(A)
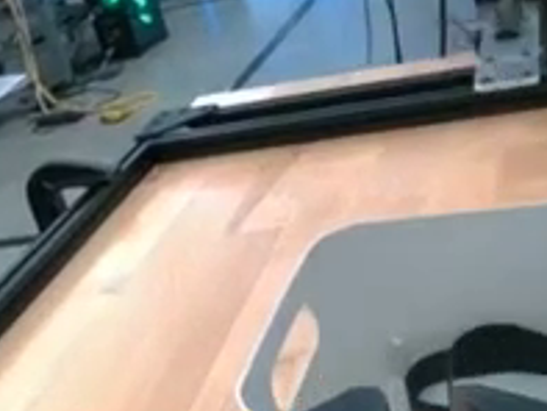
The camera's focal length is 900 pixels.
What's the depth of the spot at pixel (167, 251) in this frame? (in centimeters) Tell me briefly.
Somewhere near 61.7 centimeters.

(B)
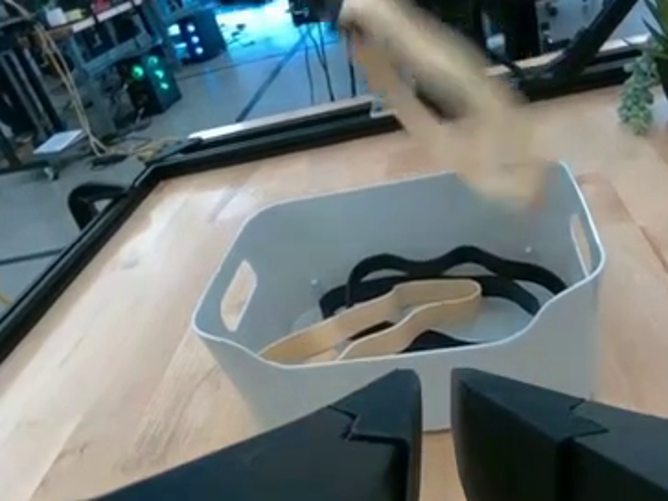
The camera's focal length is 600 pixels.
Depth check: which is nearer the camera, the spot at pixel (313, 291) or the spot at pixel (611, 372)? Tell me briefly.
It looks like the spot at pixel (611, 372) is nearer.

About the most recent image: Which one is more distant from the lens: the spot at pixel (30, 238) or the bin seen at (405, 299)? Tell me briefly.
The spot at pixel (30, 238) is more distant.

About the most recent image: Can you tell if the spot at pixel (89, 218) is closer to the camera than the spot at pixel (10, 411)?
No

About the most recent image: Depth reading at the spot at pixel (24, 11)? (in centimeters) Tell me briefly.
The spot at pixel (24, 11) sits about 383.6 centimeters away.

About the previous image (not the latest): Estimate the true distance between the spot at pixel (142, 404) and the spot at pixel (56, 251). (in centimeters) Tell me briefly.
21.9 centimeters

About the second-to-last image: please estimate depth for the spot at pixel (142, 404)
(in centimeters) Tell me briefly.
45.4 centimeters, roughly.

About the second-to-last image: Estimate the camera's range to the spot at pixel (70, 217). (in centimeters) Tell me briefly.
I'd estimate 68.1 centimeters.

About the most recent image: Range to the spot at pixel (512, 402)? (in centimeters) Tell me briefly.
Around 7.9 centimeters.

